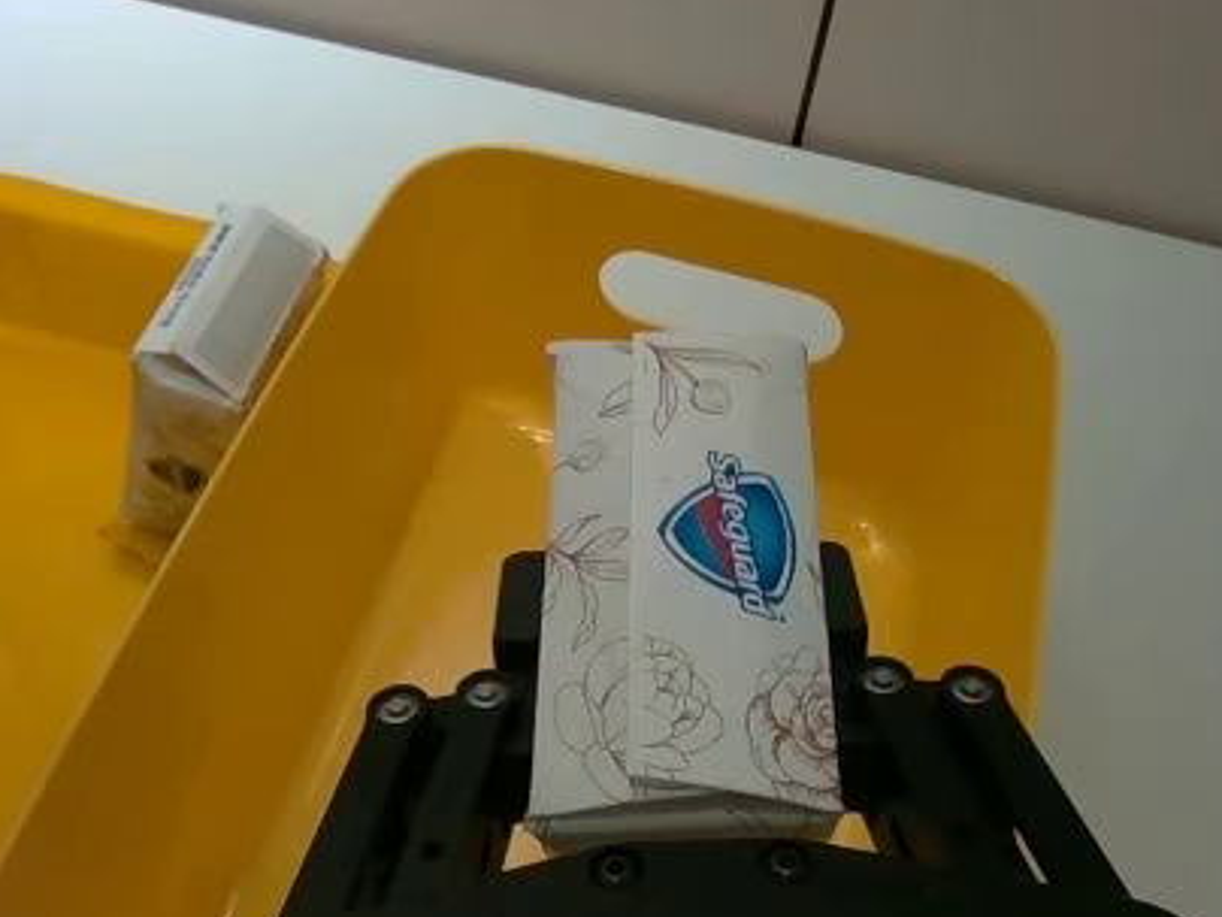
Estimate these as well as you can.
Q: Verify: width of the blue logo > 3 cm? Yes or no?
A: No
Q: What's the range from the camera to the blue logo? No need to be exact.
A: 15 cm
